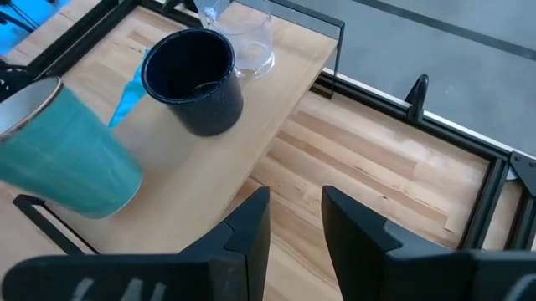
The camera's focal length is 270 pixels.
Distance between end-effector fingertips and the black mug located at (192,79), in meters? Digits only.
0.288
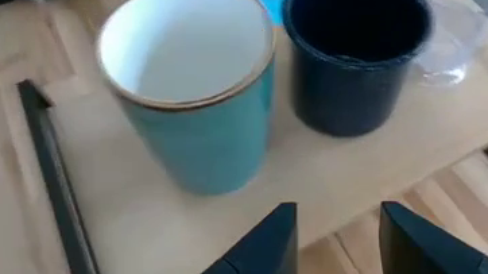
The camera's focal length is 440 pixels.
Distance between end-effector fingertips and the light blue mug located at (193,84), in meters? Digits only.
0.141
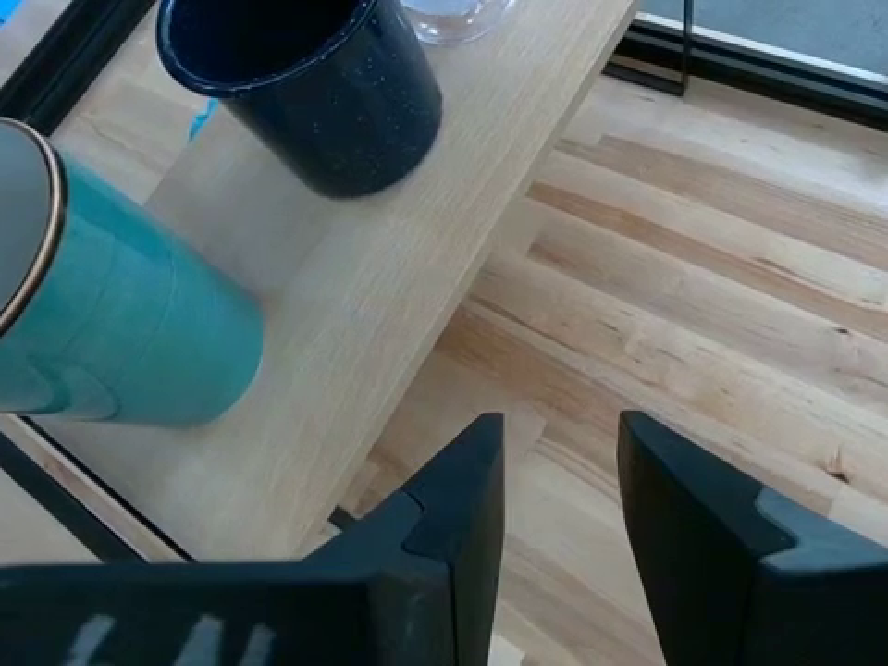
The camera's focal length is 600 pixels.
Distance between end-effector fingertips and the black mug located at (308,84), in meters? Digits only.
0.180
